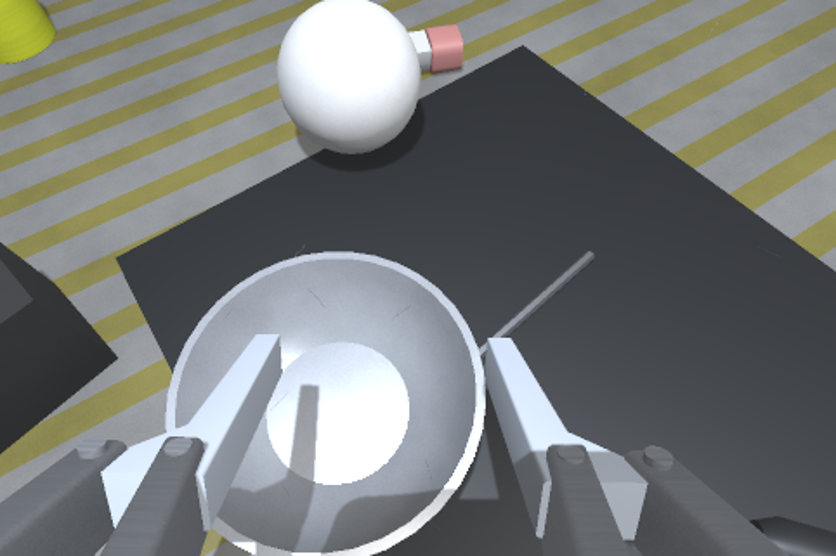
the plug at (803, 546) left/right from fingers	12 centimetres to the right
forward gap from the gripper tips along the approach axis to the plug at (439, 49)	17 centimetres
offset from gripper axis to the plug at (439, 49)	3 centimetres to the right / 10 centimetres up
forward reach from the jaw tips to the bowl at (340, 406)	4 centimetres
